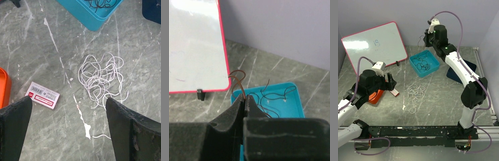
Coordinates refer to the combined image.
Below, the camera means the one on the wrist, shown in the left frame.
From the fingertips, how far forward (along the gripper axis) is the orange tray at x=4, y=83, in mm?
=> 82
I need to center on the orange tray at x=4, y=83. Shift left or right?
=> left
